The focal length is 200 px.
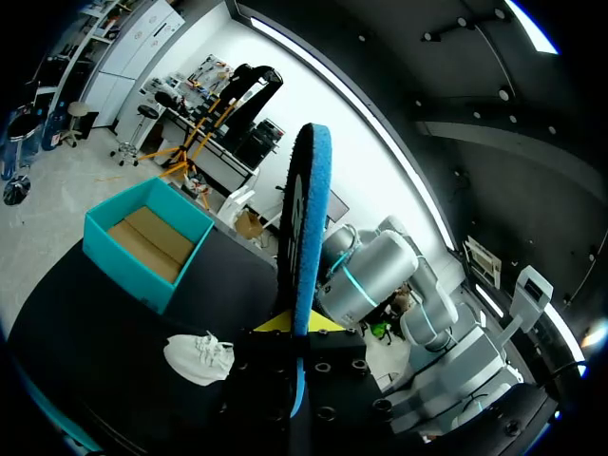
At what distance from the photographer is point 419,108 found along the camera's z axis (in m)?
2.265

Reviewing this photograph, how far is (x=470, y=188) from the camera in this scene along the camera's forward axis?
9.457ft

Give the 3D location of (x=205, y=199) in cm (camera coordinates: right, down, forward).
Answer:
(-131.7, -45.0, 248.9)

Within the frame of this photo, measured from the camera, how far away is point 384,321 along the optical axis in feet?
10.571

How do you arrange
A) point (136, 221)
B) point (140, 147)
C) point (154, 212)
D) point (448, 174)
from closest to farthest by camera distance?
point (136, 221)
point (154, 212)
point (140, 147)
point (448, 174)

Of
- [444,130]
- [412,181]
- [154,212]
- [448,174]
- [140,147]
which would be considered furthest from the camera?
[412,181]

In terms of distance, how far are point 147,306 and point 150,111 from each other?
229.5cm

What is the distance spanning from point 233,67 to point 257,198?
2252mm

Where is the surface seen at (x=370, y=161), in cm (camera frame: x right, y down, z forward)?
(113.3, -120.7, 308.2)

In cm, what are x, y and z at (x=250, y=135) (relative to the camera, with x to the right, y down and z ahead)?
(-68.8, -129.0, 237.0)

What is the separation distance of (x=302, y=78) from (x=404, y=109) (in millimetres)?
1622

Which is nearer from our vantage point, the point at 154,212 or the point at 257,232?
the point at 154,212

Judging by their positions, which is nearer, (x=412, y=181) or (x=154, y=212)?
(x=154, y=212)

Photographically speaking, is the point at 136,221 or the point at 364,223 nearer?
the point at 136,221

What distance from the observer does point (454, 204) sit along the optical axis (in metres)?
3.111

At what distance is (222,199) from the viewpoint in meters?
2.997

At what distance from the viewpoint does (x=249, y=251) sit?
39.95 inches

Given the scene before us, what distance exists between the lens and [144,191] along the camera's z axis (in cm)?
53.9

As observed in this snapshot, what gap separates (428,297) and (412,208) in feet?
11.963

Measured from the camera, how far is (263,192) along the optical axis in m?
3.106

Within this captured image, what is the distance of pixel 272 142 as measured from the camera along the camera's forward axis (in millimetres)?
2434

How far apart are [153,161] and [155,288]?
2.739m

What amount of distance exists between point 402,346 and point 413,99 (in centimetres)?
518.9
